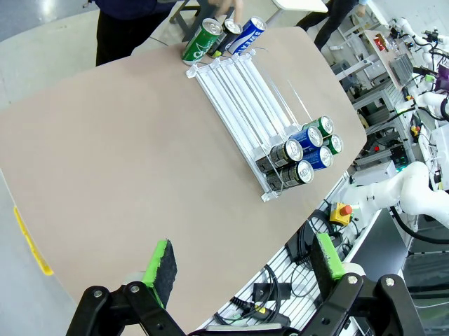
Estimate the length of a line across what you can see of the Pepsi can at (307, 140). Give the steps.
Actual span ≈ 5.3 cm
Opposite edges: (302, 129), (312, 149)
Span in the image = √((312 − 302)² + (149 − 129)²) = 22 px
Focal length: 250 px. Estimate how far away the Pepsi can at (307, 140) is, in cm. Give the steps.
Depth = focal length × actual span / span in the image = 250 × 5.3 / 22 = 60.2 cm
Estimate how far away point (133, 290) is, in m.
0.094
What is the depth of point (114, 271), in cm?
41.6
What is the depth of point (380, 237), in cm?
104.9
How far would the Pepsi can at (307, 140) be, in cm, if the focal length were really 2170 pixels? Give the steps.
Depth = focal length × actual span / span in the image = 2170 × 5.3 / 22 = 522.8 cm
